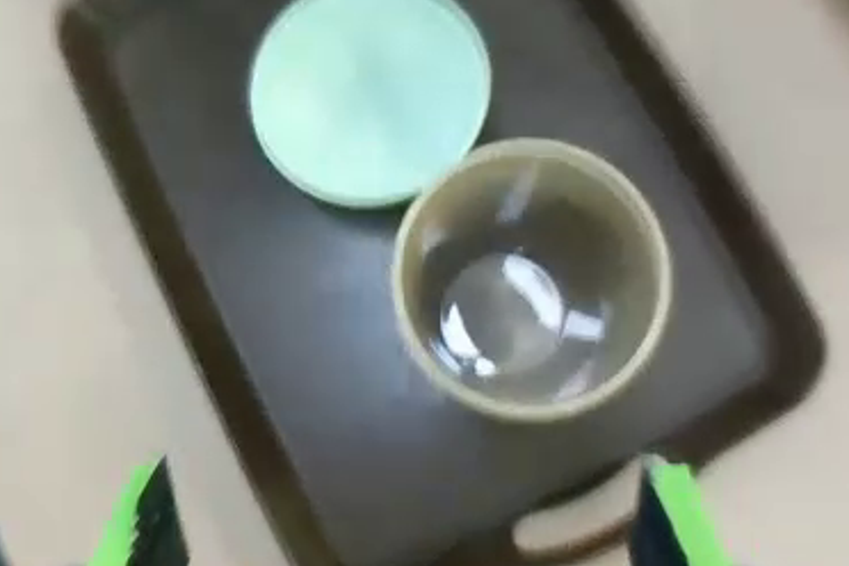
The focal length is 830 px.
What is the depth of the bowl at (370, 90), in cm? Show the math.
Physical span ≈ 11.6 cm
Edges: (281, 174), (456, 0)
Apparent span = √((456 - 281)² + (174 - 0)²) = 247 px
Depth = focal length · physical span / apparent span = 830 · 11.6 / 247 = 39.0 cm
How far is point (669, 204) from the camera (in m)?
0.416
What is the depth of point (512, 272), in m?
0.407
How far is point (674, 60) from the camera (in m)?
0.429
